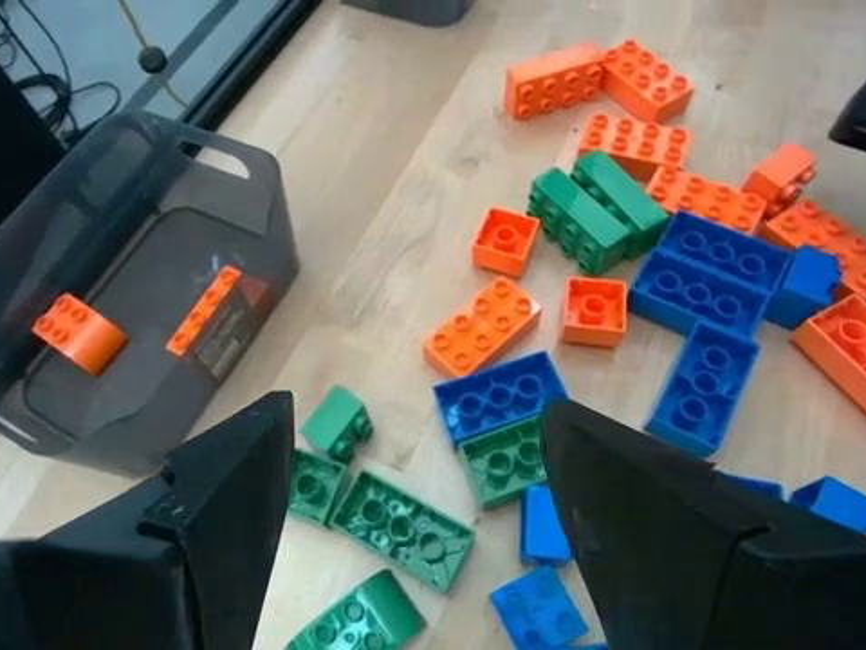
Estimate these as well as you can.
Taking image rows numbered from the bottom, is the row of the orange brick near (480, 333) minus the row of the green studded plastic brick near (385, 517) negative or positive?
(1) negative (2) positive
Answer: 2
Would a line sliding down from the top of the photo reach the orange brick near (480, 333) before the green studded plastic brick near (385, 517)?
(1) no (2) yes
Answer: 2
